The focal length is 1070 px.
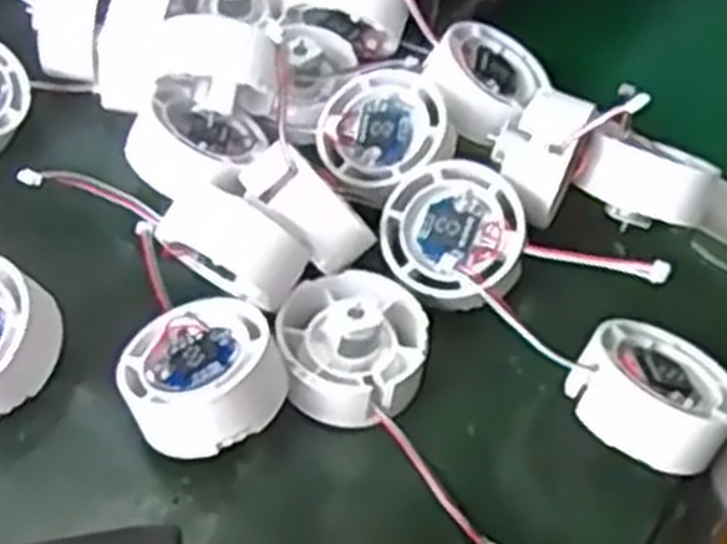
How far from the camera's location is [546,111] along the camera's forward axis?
43.4cm

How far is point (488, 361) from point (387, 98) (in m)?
0.120

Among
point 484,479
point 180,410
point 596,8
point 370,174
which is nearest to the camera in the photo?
point 180,410

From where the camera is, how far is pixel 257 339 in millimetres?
362

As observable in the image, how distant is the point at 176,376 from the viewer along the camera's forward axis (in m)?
0.360

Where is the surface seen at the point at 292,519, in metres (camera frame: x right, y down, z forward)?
(-0.024, 0.085, 0.368)

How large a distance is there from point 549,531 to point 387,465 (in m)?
0.059

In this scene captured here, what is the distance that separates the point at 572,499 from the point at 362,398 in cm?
8.1

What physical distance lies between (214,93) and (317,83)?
0.061m

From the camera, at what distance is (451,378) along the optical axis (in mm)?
403

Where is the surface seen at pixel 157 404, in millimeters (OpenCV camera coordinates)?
(-68, 44, 349)

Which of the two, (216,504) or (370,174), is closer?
(216,504)

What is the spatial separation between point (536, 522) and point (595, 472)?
0.031m

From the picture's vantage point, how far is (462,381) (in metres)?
0.402

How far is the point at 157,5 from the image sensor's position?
0.439m

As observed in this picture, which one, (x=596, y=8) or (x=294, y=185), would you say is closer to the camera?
(x=294, y=185)

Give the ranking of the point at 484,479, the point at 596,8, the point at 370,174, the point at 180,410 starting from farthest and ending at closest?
the point at 596,8 → the point at 370,174 → the point at 484,479 → the point at 180,410

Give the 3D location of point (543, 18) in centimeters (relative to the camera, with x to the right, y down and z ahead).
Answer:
(10.5, -14.9, 63.5)

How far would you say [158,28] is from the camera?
43.7 cm

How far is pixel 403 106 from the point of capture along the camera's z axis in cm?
44.6

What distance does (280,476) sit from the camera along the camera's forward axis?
0.378 m

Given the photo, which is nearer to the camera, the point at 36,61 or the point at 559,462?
the point at 559,462

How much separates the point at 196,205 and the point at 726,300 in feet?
0.714
